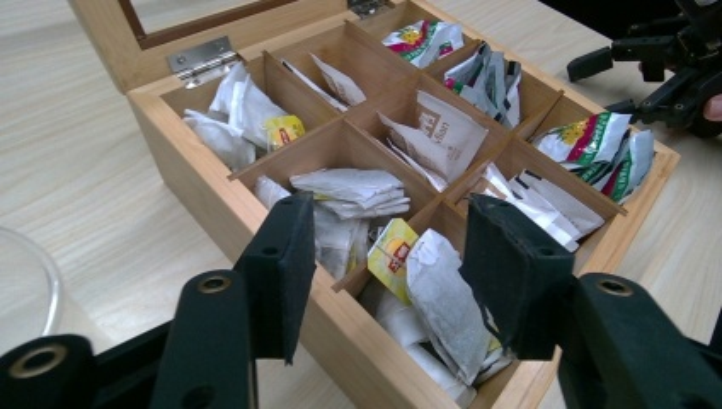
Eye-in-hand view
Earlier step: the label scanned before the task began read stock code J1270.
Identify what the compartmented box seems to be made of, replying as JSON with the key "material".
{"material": "wood"}
Estimate the camera's range to the yellow tag at (x=390, y=254). Answer in meters. Just the number.
0.156
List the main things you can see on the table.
Compartmented box, tea bags, sachets, clear round-rimmed container
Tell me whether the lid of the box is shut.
No, the lid is open.
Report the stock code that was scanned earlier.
J1270
